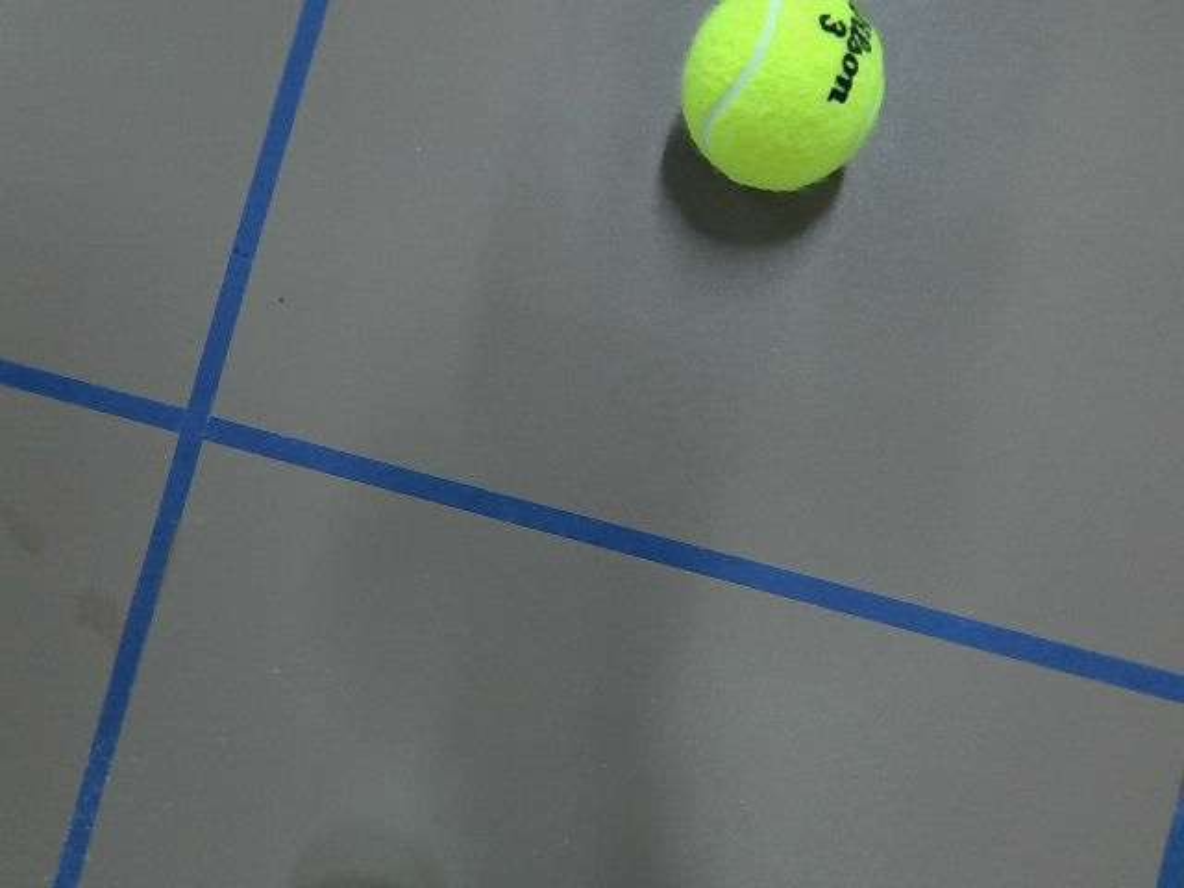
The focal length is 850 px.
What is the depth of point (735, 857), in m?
0.32
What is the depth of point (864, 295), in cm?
32.9
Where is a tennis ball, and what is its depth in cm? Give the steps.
Position in the image: (783, 74)
Opposite edges: (683, 95), (881, 95)
Size in the image = 881 - 683 = 198 px
Physical size ≈ 6.6 cm
Distance = focal length × physical size / size in the image = 850 × 6.6 / 198 = 28.3 cm
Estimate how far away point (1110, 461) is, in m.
0.32
